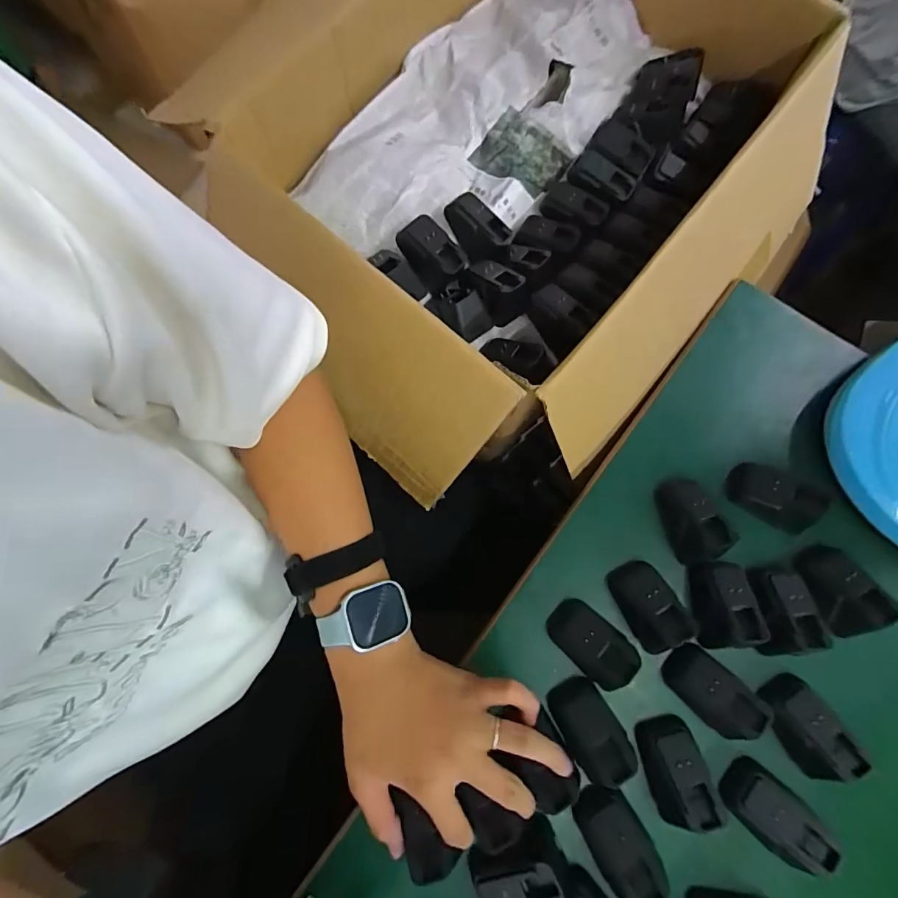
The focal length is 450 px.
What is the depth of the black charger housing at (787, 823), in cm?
33.6
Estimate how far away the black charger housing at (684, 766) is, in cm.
34.5
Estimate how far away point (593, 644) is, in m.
0.348
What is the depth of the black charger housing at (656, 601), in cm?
37.2
